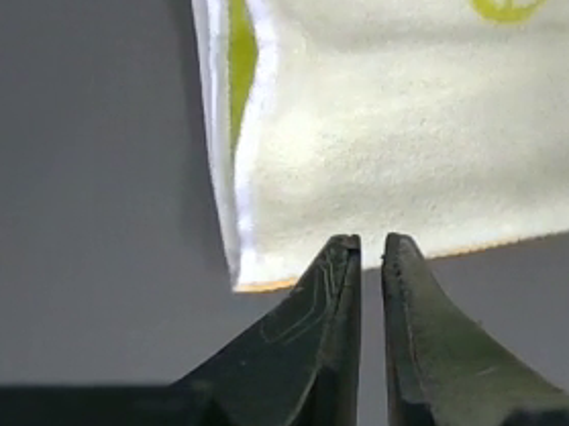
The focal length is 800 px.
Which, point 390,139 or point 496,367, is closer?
point 496,367

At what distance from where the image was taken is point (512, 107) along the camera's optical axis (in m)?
0.27

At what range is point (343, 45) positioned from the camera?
0.25 m

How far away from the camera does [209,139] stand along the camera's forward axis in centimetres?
25.9

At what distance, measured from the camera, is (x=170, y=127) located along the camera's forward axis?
0.859 ft

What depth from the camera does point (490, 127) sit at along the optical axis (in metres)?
0.27

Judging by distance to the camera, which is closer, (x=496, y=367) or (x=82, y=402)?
(x=82, y=402)

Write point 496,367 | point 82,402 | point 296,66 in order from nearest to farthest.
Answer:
point 82,402
point 496,367
point 296,66

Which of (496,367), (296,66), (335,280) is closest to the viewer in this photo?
(496,367)

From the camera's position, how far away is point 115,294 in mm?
270

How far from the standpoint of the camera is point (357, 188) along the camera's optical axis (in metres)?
0.26

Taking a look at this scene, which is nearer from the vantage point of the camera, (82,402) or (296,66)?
(82,402)

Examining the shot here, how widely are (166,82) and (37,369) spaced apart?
102 mm

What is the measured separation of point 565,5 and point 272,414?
0.781 feet

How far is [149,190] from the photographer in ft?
0.87

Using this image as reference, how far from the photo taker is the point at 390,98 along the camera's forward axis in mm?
258

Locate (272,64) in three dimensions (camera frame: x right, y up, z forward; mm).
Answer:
(-3, 45, 239)

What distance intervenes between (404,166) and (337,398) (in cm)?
18.2

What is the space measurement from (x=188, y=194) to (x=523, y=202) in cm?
11.5

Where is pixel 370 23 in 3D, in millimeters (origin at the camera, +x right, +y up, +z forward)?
(27, 60, 248)

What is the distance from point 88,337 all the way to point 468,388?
20.9cm

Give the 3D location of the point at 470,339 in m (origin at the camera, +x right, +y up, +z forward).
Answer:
(0.022, -0.015, 0.095)

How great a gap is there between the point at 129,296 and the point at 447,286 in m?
0.12
